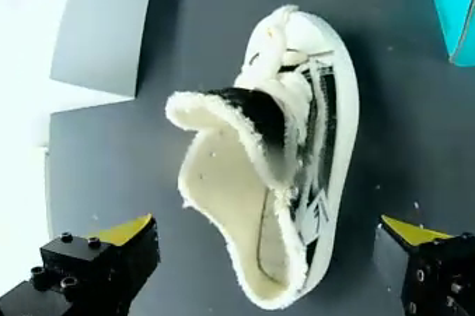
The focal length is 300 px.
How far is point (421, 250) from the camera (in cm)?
7.6
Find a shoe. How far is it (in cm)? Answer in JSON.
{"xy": [269, 154], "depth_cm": 15.6}
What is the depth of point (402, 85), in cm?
23.6
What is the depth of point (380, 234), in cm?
10.3
